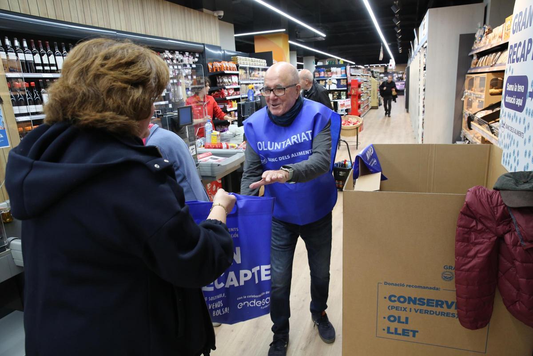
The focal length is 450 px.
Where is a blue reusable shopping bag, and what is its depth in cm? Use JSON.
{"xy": [246, 264], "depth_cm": 149.9}
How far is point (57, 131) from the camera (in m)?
1.087
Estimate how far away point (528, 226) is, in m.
1.174
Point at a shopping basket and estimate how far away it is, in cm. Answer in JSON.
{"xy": [342, 171], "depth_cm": 375.9}
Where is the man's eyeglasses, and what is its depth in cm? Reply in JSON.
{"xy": [275, 91], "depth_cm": 169.2}
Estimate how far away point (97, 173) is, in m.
1.047
